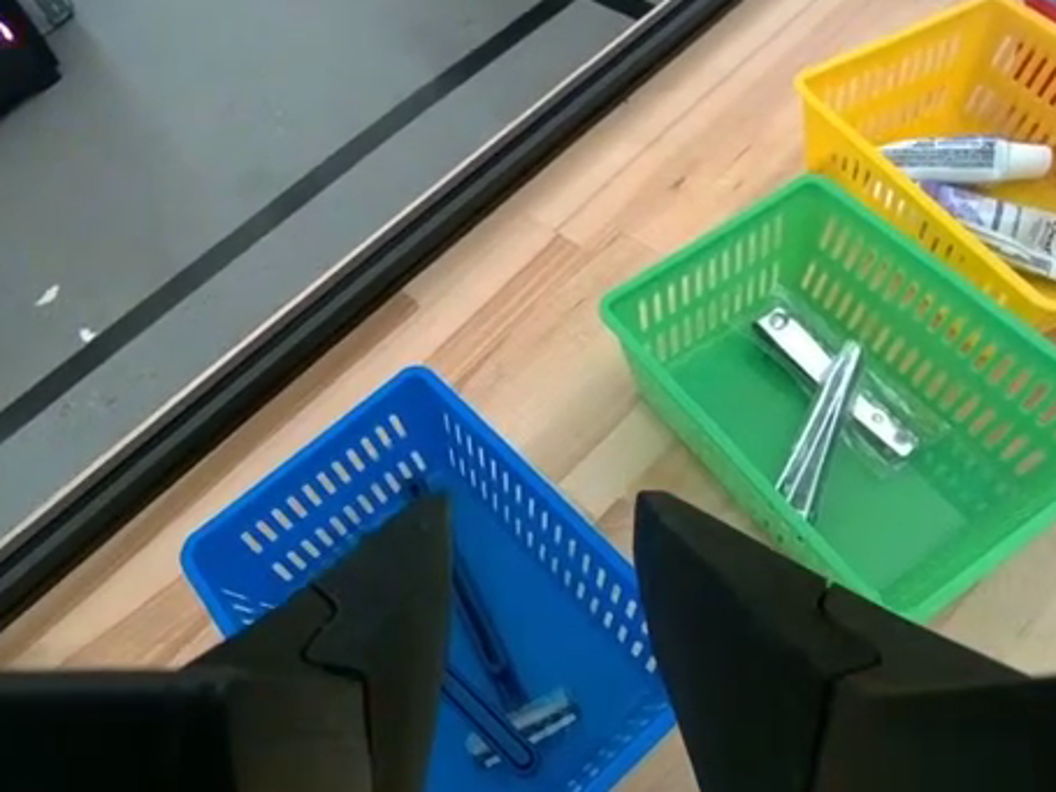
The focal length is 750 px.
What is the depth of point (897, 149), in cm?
33.3
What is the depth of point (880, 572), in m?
0.28
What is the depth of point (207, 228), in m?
1.64
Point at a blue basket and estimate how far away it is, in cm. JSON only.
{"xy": [558, 581], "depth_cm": 29.0}
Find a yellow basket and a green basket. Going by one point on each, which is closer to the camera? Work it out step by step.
Yellow basket: at (987, 70), depth ≈ 35.8 cm
Green basket: at (1033, 430), depth ≈ 26.6 cm
Depths: 26.6 < 35.8
Closer: green basket
